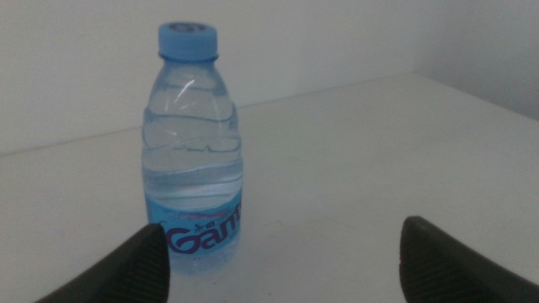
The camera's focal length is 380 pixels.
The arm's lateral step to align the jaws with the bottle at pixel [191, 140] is 0.046 meters to the left.
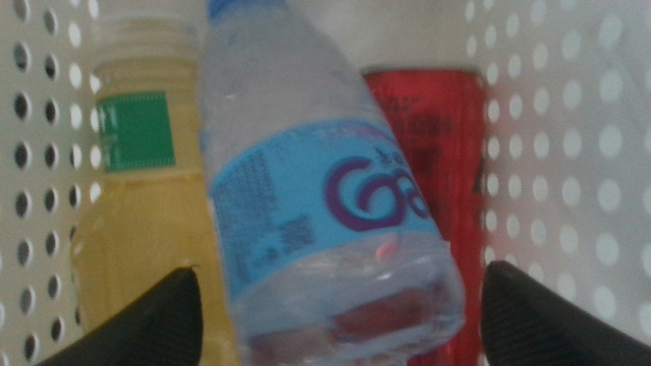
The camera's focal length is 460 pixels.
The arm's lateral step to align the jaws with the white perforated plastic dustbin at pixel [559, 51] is 0.080 meters to the right.
